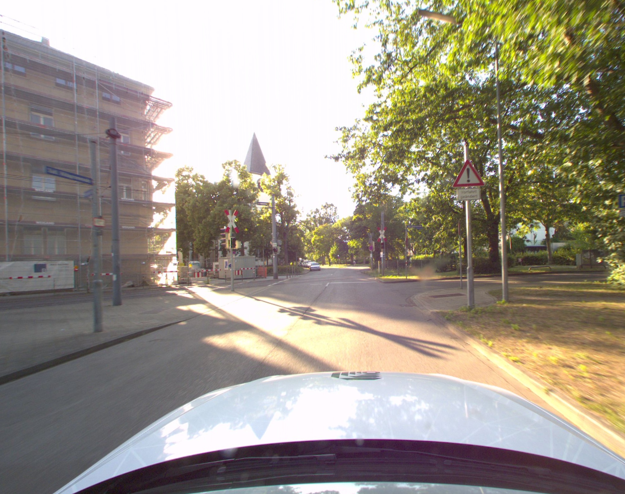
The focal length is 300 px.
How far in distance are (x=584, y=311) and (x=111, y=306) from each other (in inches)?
608

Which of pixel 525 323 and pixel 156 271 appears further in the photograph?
pixel 156 271

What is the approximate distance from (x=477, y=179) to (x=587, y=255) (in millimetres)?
20649

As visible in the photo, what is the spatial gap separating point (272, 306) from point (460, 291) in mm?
7508

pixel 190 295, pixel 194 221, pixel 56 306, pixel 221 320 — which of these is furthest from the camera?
pixel 194 221

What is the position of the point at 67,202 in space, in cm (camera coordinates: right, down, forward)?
(-1645, -294, 2306)

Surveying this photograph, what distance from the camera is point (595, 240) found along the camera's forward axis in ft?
32.6

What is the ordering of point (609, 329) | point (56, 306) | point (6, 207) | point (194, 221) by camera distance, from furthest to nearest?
point (194, 221), point (6, 207), point (56, 306), point (609, 329)

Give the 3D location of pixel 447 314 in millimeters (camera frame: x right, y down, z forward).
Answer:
(3487, 1697, 7192)

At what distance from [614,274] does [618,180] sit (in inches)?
155

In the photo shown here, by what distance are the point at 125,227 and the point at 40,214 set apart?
14.9 ft

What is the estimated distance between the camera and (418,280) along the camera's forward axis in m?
18.1

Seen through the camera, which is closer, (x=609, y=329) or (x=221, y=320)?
(x=609, y=329)

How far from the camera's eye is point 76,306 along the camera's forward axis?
12.9 metres

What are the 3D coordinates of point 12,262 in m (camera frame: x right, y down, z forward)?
(-16.93, 0.93, 19.66)

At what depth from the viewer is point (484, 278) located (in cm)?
1685

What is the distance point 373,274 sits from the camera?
28012 millimetres

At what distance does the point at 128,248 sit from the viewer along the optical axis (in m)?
25.0

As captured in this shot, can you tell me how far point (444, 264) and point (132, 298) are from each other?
22.7 m

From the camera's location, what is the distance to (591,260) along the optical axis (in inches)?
769

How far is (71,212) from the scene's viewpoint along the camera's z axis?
23104 mm

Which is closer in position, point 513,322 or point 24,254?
point 513,322

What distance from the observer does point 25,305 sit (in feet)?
46.8
